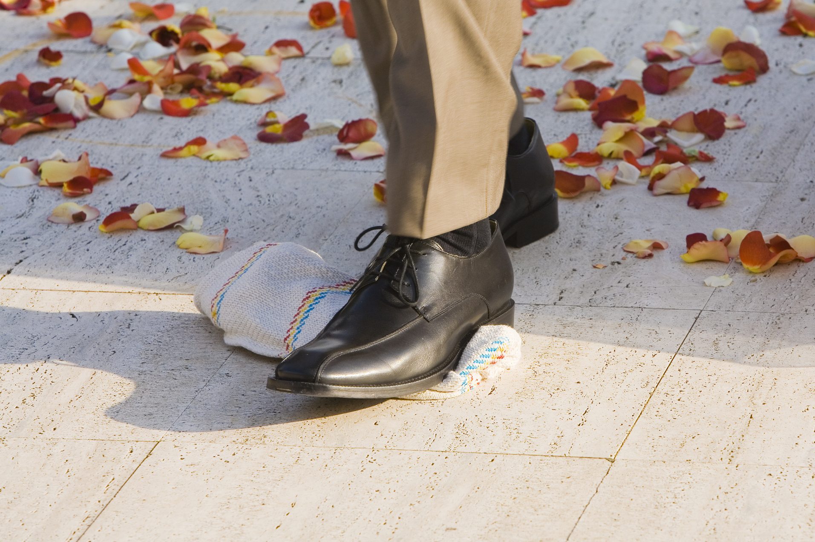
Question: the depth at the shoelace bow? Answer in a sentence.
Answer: In this image, the depth of the shoelace bow is roughly 4.7 ft.

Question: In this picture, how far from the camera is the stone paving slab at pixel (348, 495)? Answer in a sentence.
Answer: The depth of the stone paving slab at pixel (348, 495) is 4.2 ft.

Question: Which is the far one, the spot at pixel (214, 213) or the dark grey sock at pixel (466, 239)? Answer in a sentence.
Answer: Of the spot at pixel (214, 213) and the dark grey sock at pixel (466, 239), the camera is farther from the spot at pixel (214, 213).

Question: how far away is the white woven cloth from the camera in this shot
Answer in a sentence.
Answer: The z-distance from the camera to the white woven cloth is 5.0 ft.

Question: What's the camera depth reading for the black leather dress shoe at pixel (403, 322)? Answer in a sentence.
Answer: The black leather dress shoe at pixel (403, 322) appears at a camera distance of 4.6 ft.

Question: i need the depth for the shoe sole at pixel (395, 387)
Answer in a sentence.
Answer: The depth of the shoe sole at pixel (395, 387) is 4.5 ft.

